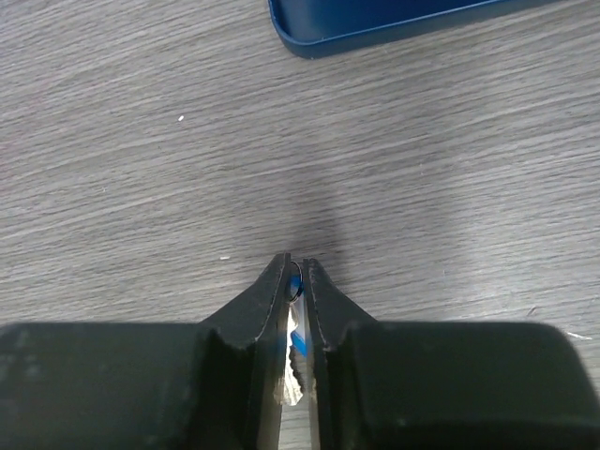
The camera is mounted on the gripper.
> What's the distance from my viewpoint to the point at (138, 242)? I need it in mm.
167
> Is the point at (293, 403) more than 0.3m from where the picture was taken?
no
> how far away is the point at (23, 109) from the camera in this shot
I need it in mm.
175
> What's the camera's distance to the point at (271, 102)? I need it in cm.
15.4
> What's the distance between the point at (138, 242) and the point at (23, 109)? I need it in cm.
8.7
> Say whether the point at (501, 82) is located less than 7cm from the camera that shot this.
no
